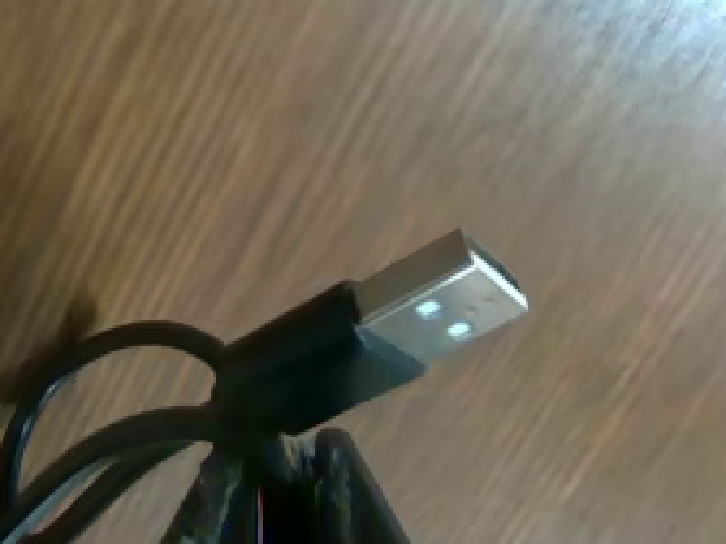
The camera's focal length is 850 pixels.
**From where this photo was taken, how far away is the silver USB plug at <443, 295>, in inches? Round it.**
3

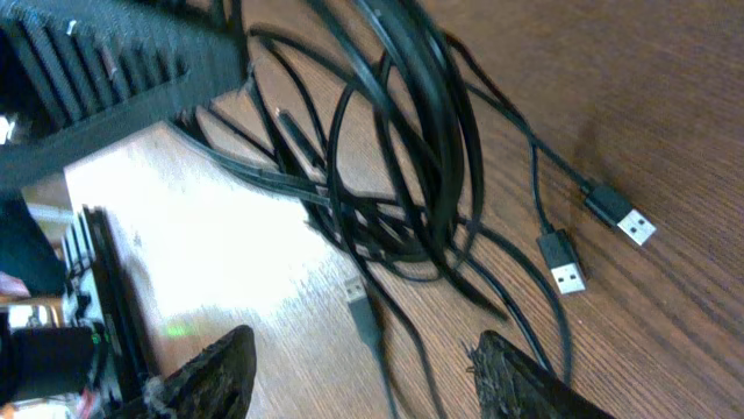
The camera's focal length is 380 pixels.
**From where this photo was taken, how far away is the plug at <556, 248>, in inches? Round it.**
7

